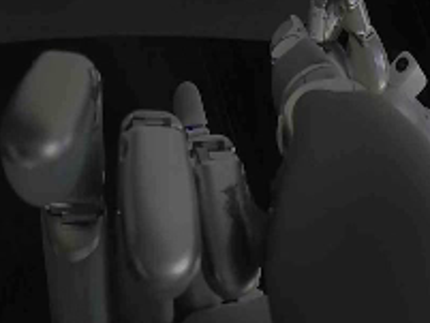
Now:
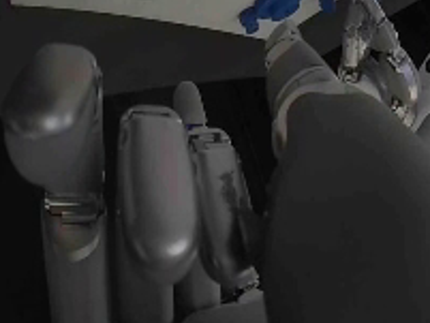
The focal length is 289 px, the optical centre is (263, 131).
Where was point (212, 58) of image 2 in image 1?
[186, 6]
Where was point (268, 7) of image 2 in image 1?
out of view
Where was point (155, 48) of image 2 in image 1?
out of view
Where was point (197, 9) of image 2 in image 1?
out of view
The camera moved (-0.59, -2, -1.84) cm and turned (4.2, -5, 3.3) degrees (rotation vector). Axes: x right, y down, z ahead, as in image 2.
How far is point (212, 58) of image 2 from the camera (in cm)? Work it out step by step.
In image 1: (186, 6)
Lens distortion: too large to triangulate
Depth ~ 41.5 cm
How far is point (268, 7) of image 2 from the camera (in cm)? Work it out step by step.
In image 1: out of view, so can't triangulate
Depth ~ 29.5 cm
